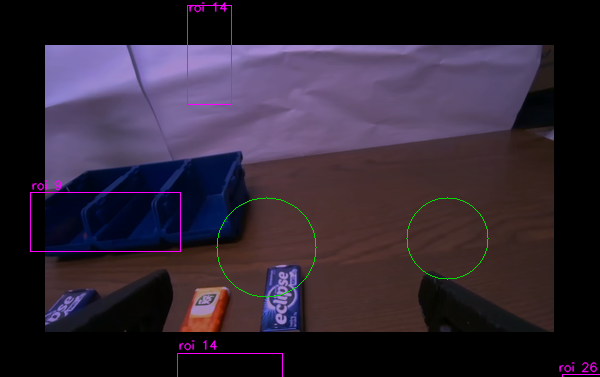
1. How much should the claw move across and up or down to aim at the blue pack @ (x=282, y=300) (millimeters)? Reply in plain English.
To face the blue pack @ (x=282, y=300) head-on, the hand should translate 18 millimeters to the left and 148 millimeters down.
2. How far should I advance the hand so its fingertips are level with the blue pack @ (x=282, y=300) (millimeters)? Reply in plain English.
Depth-wise, along the approach, the blue pack @ (x=282, y=300) lies in front of the fingers by 106 millimeters.
